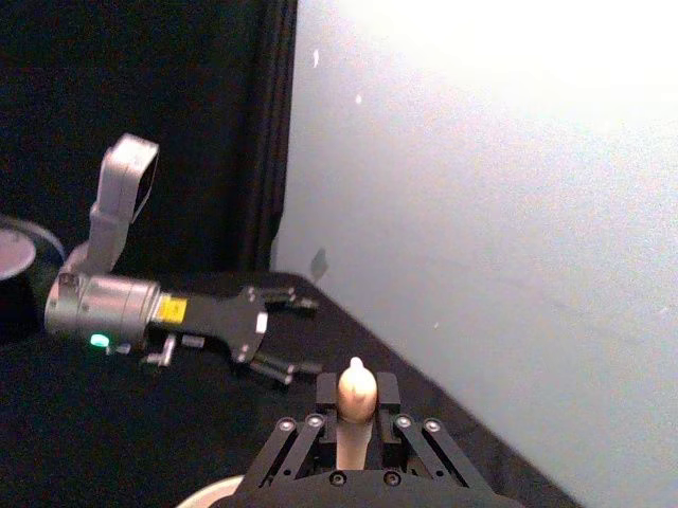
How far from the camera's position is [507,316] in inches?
19.02

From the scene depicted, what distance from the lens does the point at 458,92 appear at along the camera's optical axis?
53.8 cm

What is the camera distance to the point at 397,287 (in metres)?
0.649

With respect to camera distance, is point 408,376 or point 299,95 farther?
point 299,95

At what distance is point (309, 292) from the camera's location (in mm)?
823

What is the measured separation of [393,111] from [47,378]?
57.9 centimetres

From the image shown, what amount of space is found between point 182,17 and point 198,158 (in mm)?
274

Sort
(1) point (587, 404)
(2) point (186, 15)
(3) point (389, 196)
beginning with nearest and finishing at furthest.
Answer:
(1) point (587, 404), (3) point (389, 196), (2) point (186, 15)

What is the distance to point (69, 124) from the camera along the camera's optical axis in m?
0.768

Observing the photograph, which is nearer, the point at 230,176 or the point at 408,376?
the point at 408,376

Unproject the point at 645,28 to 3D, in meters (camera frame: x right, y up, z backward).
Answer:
(0.268, 0.197, -0.359)

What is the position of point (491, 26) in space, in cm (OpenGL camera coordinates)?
(18.4, 27.2, -49.3)

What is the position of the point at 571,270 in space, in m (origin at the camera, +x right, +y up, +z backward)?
(0.237, -0.016, -0.419)

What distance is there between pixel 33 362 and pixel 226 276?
377 mm

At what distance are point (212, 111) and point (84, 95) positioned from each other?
239mm

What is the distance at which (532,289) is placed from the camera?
1.498 ft

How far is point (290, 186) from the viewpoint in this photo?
96.0 cm

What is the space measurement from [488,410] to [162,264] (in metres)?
0.731

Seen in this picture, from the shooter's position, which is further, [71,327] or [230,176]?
[230,176]

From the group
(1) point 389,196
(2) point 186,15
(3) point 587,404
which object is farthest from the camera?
(2) point 186,15

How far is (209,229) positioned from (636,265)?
32.36 inches

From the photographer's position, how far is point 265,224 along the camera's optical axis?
39.13 inches

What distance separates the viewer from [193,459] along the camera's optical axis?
1.277ft
